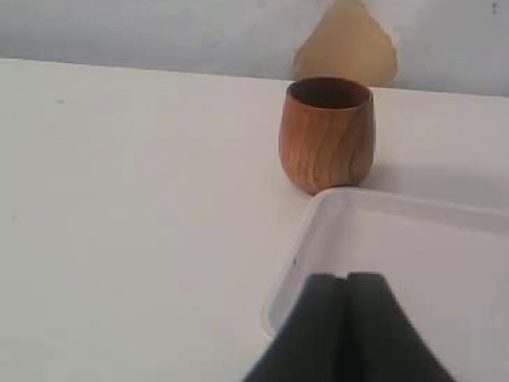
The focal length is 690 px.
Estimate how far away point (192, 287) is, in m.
0.425
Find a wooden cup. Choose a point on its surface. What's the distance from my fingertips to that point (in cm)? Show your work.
Where the fingertips would meet: pixel (342, 312), depth ≈ 12.0 cm
Wooden cup: pixel (327, 128), depth ≈ 48.7 cm
Forward = object depth - fingertip depth = 48.7 - 12.0 = 36.7 cm
Right of the fingertips ≈ -0.5 cm
Down from the fingertips ≈ -3.2 cm
Total distance = sqrt(forward^2 + right^2 + down^2) = sqrt(36.7^2 + (-0.5)^2 + (-3.2)^2) = 36.8 cm
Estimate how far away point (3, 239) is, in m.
0.459
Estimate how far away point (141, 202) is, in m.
0.509
